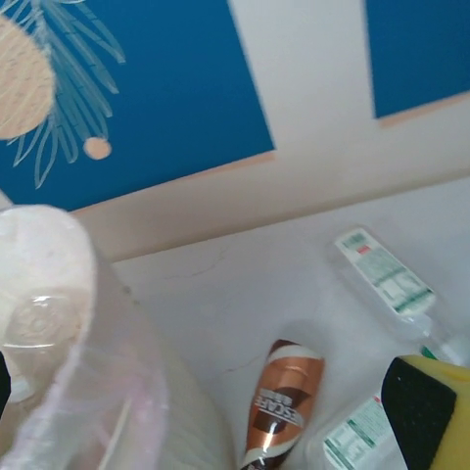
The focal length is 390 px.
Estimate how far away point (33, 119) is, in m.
0.505
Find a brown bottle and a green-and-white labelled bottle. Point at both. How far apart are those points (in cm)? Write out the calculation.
Brown bottle: pixel (280, 397), depth ≈ 36.9 cm
Green-and-white labelled bottle: pixel (383, 275), depth ≈ 40.0 cm
Gap across the image ≈ 16.2 cm
Depth gap = 40.0 - 36.9 = 3.1 cm
Total distance = √(gap across the image² + depth gap²) = √(16.2² + 3.1²) = 16.5 cm
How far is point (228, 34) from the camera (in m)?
0.414
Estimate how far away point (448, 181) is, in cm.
52.2
